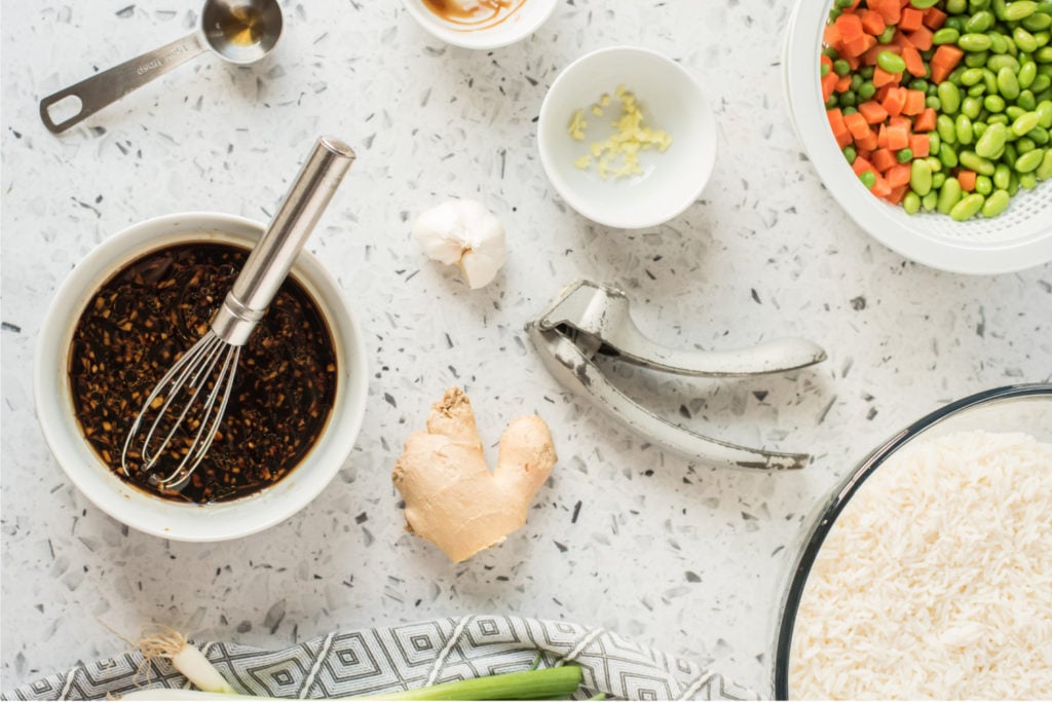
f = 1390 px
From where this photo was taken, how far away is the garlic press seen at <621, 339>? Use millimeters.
767 millimeters
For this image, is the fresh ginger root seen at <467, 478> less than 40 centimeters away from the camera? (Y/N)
N
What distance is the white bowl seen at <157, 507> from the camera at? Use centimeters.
70.4 centimeters
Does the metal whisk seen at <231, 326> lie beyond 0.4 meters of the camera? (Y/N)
Y
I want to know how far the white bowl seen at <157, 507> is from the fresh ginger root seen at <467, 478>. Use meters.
0.162 meters
